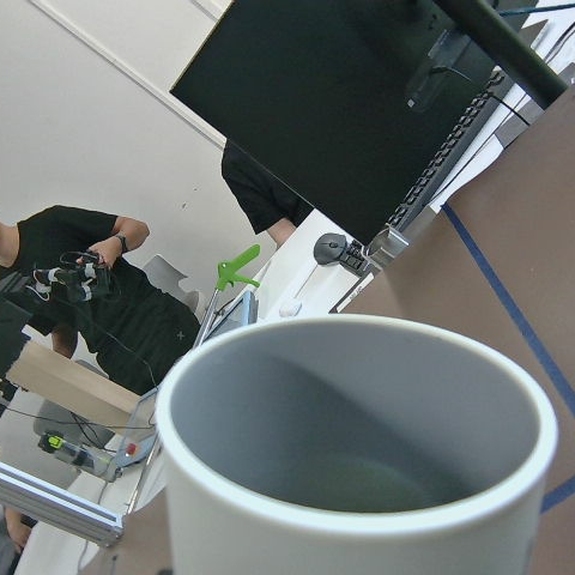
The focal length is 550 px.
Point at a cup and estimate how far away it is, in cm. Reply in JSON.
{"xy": [338, 443], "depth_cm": 15.6}
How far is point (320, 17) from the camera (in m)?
0.644
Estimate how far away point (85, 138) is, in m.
2.527
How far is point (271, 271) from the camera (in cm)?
144.9
